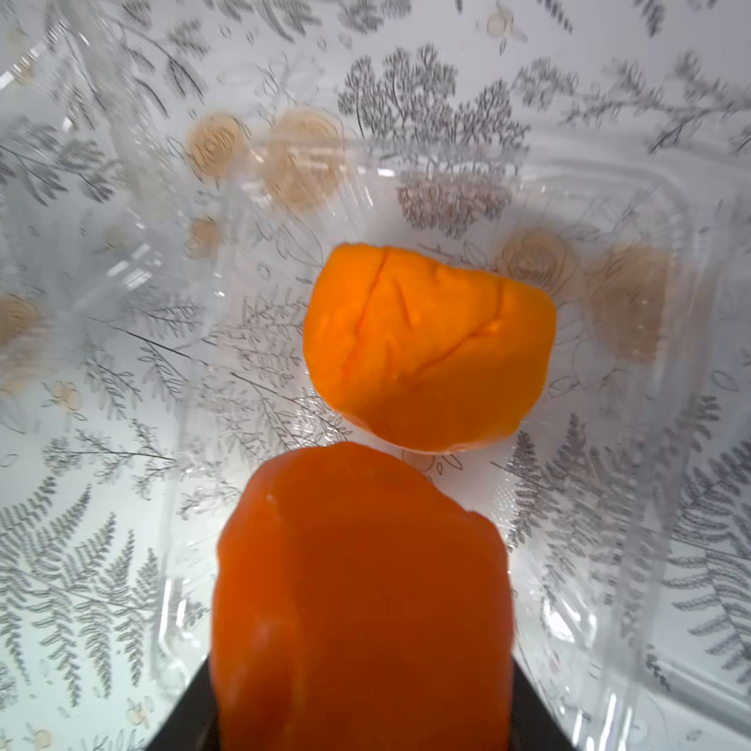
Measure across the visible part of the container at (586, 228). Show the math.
Real span ~ 19.8 cm
Edge pixels: (191, 389), (686, 457)
Span in pixels = sqrt((686 - 191)**2 + (457 - 389)**2) = 500 px
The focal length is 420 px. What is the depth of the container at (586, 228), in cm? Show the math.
Depth = focal length * real span / span in pixels = 420 * 19.8 / 500 = 16.6 cm
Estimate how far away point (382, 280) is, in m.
0.115
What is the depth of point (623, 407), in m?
0.154
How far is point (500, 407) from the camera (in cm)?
11.5
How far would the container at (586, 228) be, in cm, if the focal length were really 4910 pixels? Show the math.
Depth = focal length * real span / span in pixels = 4910 * 19.8 / 500 = 194.4 cm
